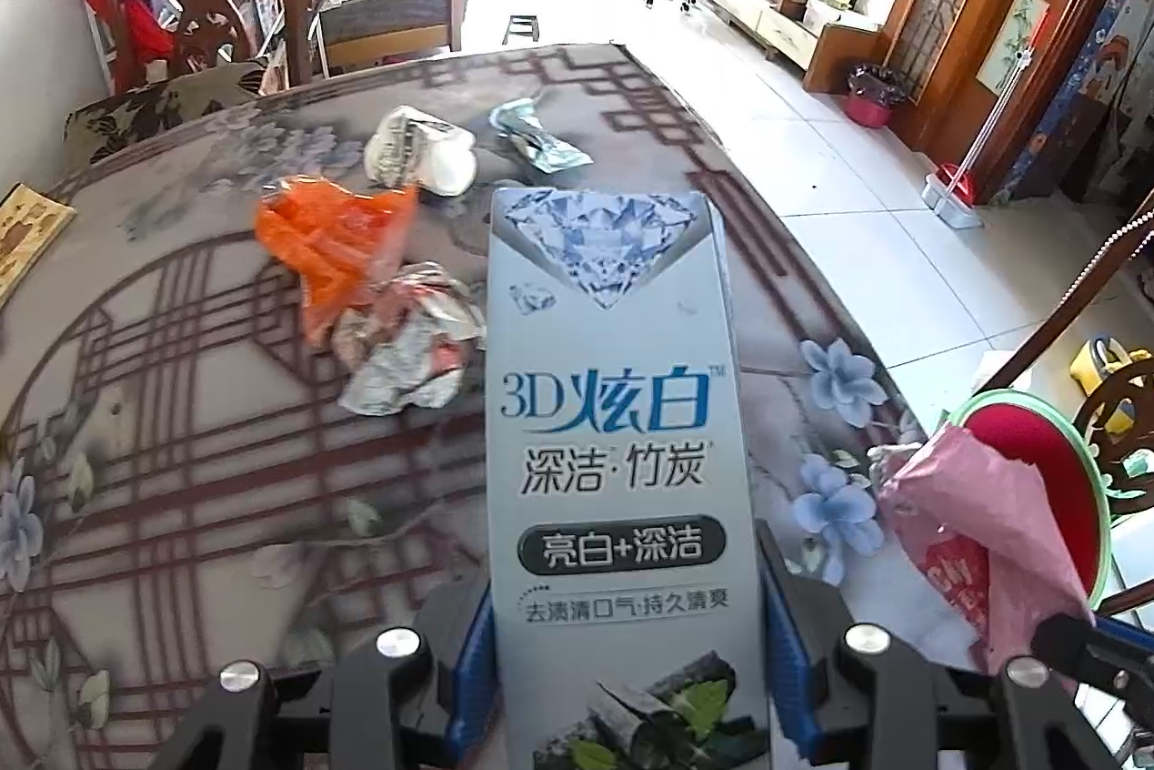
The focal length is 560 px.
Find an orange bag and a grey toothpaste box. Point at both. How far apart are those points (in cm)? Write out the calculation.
Orange bag: at (338, 238), depth ≈ 30.1 cm
Grey toothpaste box: at (621, 534), depth ≈ 9.5 cm
Offset across the image ≈ 21.6 cm
Depth offset = 30.1 − 9.5 = 20.6 cm
Distance = √(offset across the image² + depth offset²) = √(21.6² + 20.6²) = 29.8 cm
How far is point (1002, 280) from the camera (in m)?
1.734
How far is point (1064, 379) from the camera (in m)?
1.537
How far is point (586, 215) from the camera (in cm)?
11.2
